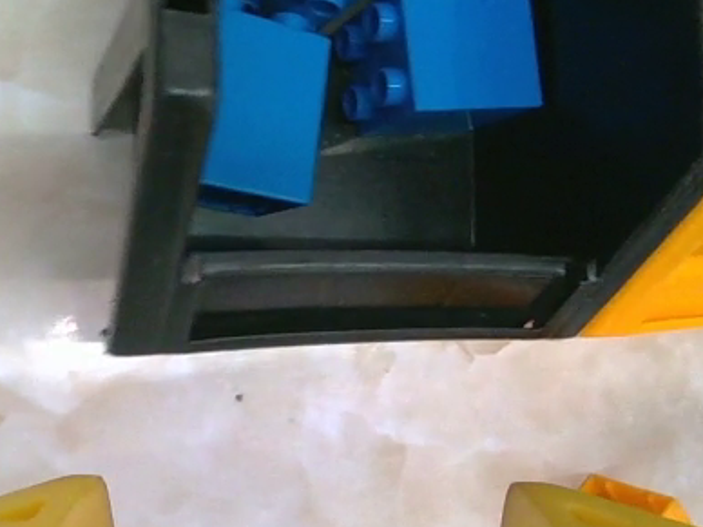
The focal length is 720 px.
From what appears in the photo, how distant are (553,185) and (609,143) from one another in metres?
0.020

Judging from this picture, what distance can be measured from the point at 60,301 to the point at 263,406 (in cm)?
5.8

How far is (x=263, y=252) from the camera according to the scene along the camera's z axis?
0.140 meters

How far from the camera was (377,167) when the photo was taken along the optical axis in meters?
0.201

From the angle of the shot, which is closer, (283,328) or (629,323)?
(283,328)

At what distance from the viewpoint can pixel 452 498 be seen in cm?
21.1

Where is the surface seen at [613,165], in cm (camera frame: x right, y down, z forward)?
(6.1, -2.3, 16.9)

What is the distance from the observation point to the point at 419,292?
0.536ft

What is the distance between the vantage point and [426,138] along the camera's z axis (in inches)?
8.20

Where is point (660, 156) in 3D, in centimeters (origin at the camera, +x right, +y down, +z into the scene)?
(6.6, -2.3, 15.8)

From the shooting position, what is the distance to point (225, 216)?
7.08 inches

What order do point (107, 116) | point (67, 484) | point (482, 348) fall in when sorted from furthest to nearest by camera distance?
point (482, 348) → point (107, 116) → point (67, 484)

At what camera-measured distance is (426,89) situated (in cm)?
17.1

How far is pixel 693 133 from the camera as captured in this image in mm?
151

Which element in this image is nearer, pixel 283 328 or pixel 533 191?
pixel 283 328

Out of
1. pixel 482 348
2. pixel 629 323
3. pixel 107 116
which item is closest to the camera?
pixel 107 116

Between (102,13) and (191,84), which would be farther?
(102,13)

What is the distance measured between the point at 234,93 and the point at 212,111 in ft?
0.159

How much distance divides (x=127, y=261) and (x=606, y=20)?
4.91 inches

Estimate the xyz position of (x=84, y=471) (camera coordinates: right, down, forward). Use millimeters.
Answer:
(-63, 49, 164)

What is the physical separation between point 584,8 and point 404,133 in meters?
0.055

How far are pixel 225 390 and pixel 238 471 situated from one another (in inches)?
0.84

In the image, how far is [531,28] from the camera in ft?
0.612
